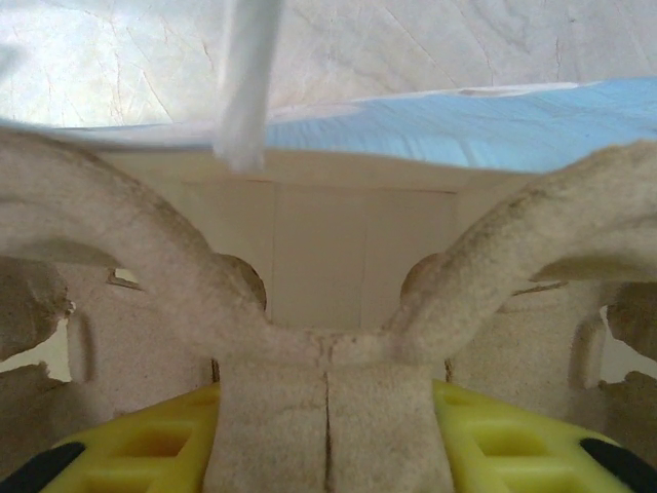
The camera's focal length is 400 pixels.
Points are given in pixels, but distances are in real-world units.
As the crow flies, pixel (x=356, y=17) to pixel (x=413, y=421) is 14 inches.
Looking through the camera, pixel (x=356, y=17) is about 13 inches away.
As the crow flies, pixel (x=51, y=81) to pixel (x=242, y=311) is 14 inches.
Pixel (x=51, y=81) is at a depth of 13 inches.
The camera's distance to pixel (x=242, y=311) comes out to 3 inches.
A straight line from pixel (x=595, y=260) to pixel (x=55, y=231) would be 4 inches long.
Relative to the camera, pixel (x=595, y=260) sits at a depth of 3 inches.
Measured from the camera, pixel (x=55, y=231) is 3 inches away.
